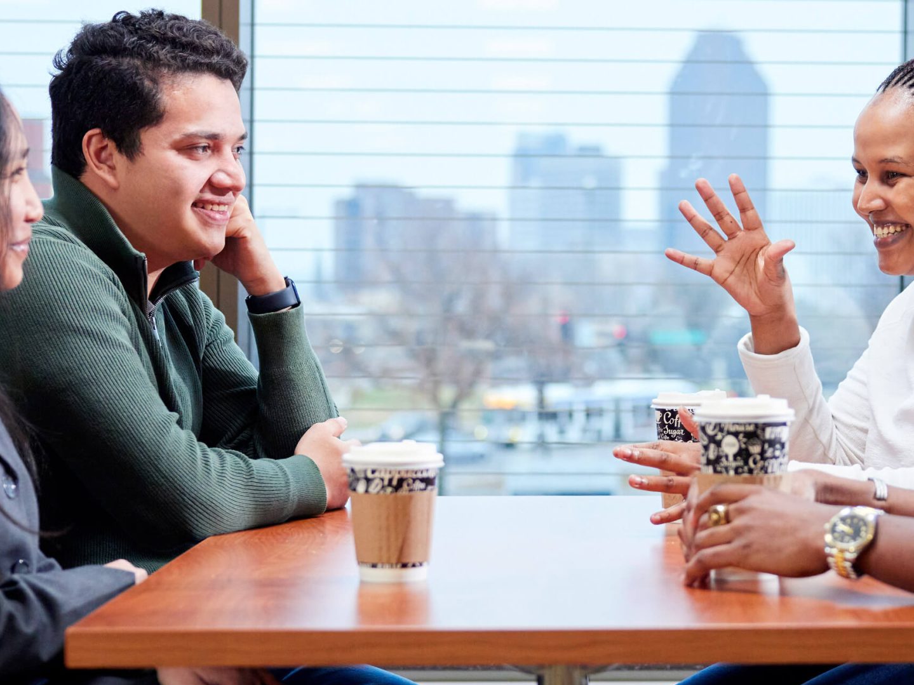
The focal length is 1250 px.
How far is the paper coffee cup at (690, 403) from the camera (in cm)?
162.0
